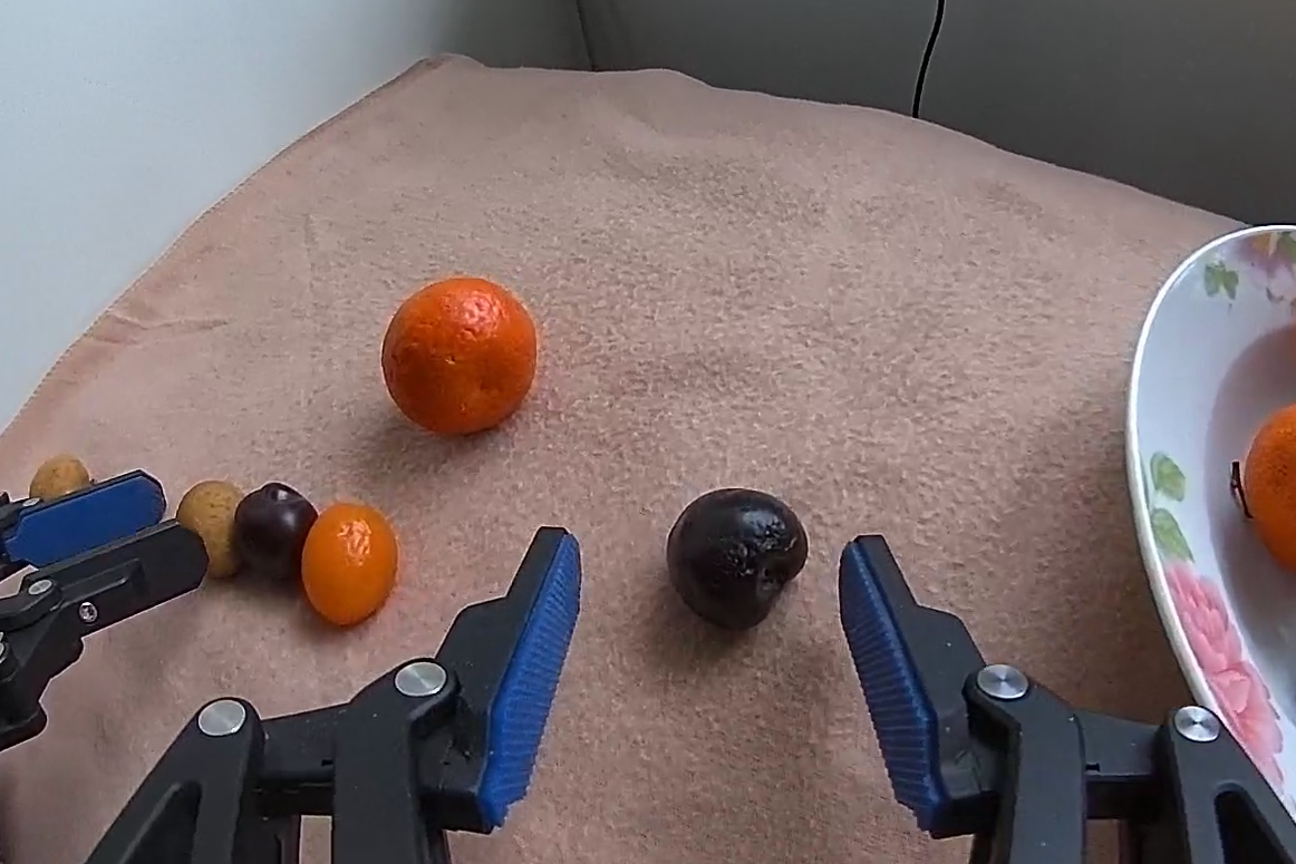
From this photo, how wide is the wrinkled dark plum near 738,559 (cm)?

About 2.5 centimetres

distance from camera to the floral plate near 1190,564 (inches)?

About 3.8 inches

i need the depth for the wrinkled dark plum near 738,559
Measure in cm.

About 12.2 centimetres

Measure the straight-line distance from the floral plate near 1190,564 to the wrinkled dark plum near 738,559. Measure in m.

About 0.085 metres

